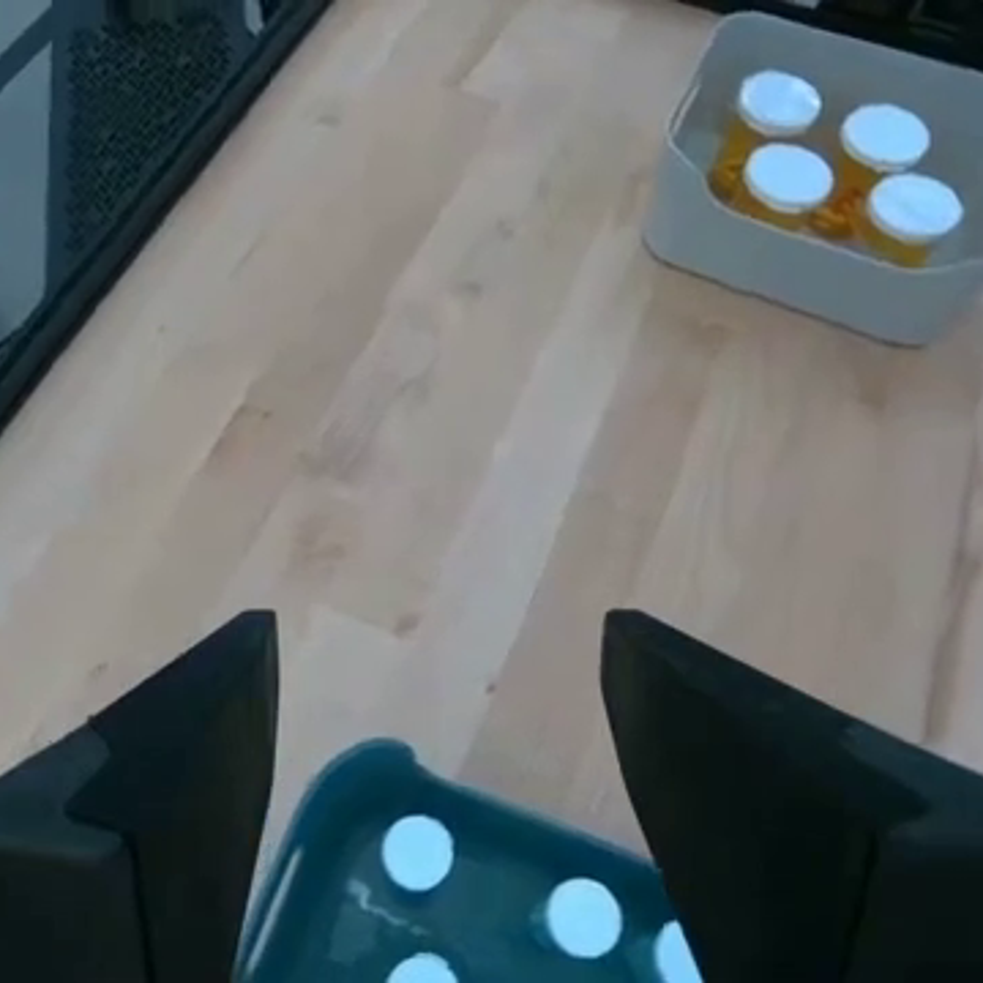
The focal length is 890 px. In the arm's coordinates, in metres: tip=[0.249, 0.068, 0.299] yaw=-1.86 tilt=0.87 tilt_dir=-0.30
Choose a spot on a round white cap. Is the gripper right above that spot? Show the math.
Round white cap: pixel (416, 845)
Where the gripper would land: (393, 883)
Gap right in the picture ≈ 0.009 m
Gap up in the picture ≈ 0.014 m
Picture right, in the arm's axes = (cos(yaw), sin(yaw)) = (cos(-1.86), sin(-1.86)) = (-0.285, -0.958)
Picture up, in the arm's axes = (-sin(yaw), cos(yaw)) = (0.958, -0.285)
Move = gap right × picture right + gap up × picture up = 0.009 × (-0.285, -0.958) + 0.014 × (0.958, -0.285) = (0.011, -0.013) m
Goal = tip + move = (0.249, 0.068) + (0.011, -0.013) = (0.260, 0.055) m
Length of the move = √(0.011² + (-0.013)²) = 0.017 m
Lined up (within 0.02 m)? 0.017 < 0.02, so yes
